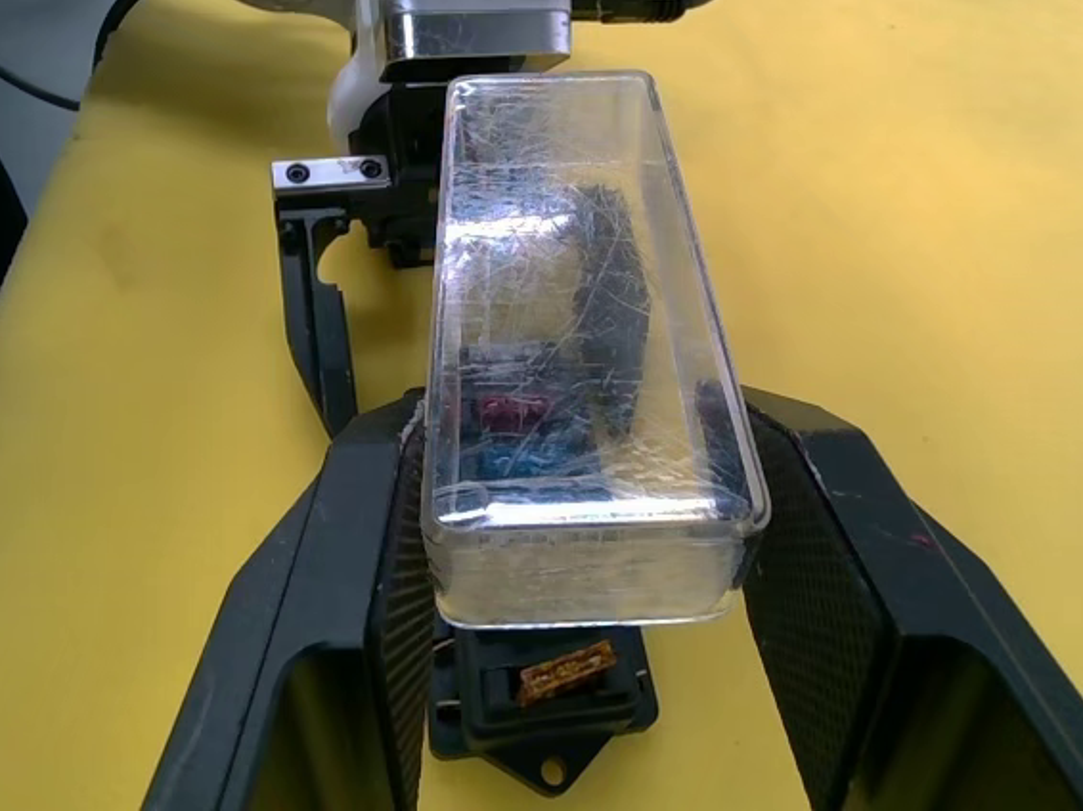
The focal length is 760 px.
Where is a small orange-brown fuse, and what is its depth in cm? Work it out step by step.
Pixel: (567, 672)
Opposite edges: (519, 689), (614, 654)
Apparent size = √((614 - 519)² + (689 - 654)²) = 101 px
Actual size ≈ 2.2 cm
Distance = focal length × actual size / apparent size = 760 × 2.2 / 101 = 16.6 cm
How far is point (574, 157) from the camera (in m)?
0.111
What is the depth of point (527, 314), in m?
0.094
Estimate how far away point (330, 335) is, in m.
0.199
